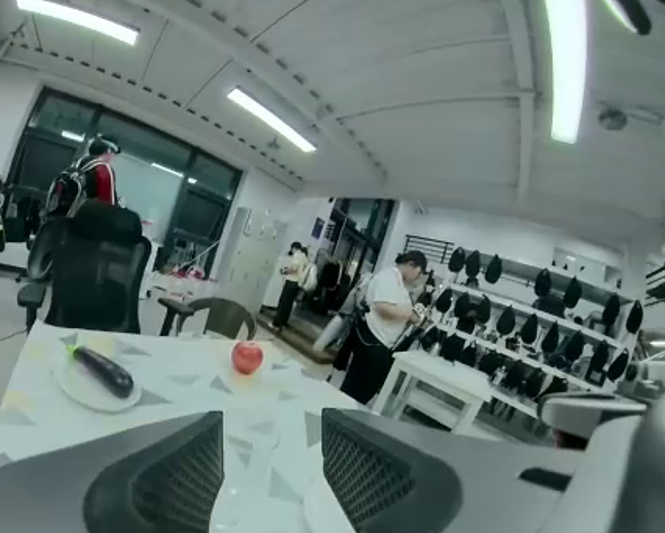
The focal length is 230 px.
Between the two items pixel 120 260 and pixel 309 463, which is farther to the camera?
pixel 120 260

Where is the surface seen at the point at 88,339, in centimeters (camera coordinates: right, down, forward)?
(-50.5, 14.3, 31.1)

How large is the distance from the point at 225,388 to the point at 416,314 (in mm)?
1634

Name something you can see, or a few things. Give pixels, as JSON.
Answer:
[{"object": "plate", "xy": [325, 521]}]

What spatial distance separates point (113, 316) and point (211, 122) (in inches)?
137.64

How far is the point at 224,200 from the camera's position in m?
3.887

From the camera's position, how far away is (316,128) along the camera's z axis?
294.9 cm

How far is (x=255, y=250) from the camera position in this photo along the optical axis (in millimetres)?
3822

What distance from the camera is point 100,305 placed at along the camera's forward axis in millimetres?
750

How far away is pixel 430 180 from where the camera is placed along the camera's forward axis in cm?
340.1

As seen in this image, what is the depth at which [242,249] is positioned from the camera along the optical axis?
142.64 inches

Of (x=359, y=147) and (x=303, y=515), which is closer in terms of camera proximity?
(x=303, y=515)

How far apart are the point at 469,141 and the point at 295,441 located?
3.058m

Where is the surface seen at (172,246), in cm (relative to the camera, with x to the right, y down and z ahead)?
(-258.4, -40.4, 329.8)

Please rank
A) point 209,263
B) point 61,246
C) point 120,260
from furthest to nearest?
point 209,263 > point 120,260 > point 61,246

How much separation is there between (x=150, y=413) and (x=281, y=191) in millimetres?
4751

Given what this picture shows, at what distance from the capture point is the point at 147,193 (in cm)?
280.8

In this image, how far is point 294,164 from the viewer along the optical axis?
416.6 cm
